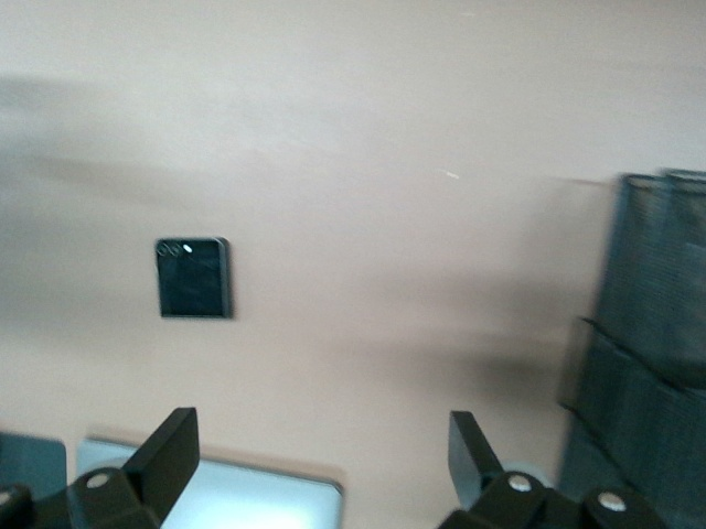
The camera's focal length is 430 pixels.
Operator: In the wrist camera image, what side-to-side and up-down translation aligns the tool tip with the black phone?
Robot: 0.155 m to the left, 0.029 m up
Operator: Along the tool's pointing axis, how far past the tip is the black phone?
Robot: 0.282 m
